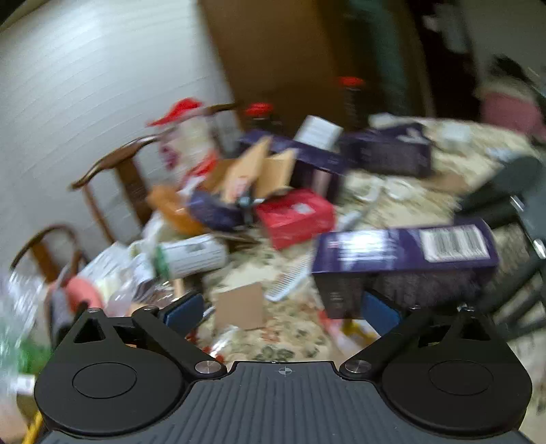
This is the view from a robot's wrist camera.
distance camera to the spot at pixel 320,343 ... 7.8 inches.
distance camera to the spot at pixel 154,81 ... 42.1 inches.
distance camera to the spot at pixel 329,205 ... 12.8 inches.
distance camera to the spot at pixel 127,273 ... 13.5 inches.
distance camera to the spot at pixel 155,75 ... 41.9 inches.
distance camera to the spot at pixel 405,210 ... 12.5 inches.
